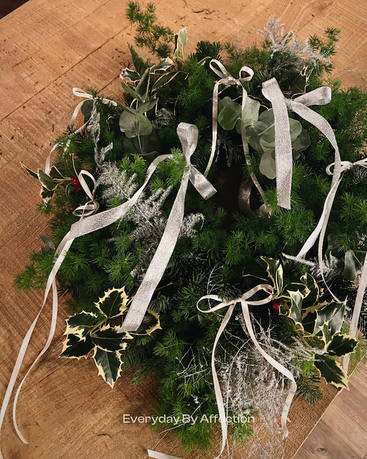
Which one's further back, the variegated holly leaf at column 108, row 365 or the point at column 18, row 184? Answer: The point at column 18, row 184, I'd say.
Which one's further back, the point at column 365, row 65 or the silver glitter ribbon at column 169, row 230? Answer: The point at column 365, row 65, I'd say.
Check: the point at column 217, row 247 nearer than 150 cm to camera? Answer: yep
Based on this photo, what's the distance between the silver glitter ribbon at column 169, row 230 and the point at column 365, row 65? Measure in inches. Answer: ~20.3 in
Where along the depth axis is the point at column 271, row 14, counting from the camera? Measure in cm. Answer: Somewhere near 103.5 cm.
